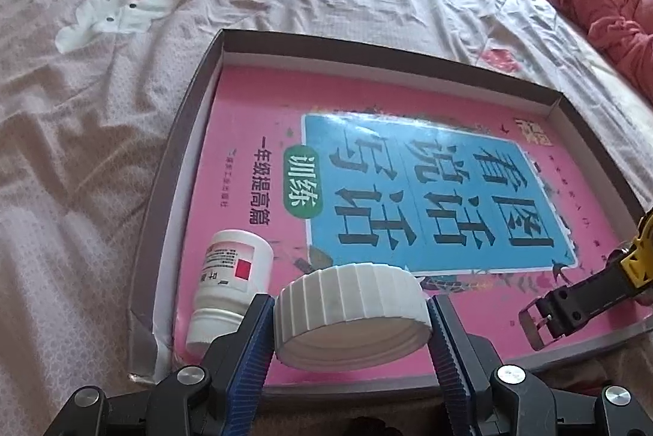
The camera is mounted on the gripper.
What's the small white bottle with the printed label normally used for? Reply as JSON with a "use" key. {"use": "holding pills or tablets"}
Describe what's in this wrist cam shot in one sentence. A gripper holds a white ribbed cap above a shallow box on a bed, with a pink book with Chinese text, a small white bottle and a dark strap with a buckle inside the box.
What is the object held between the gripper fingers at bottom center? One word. Cap
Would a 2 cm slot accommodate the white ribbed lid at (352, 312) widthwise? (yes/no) no
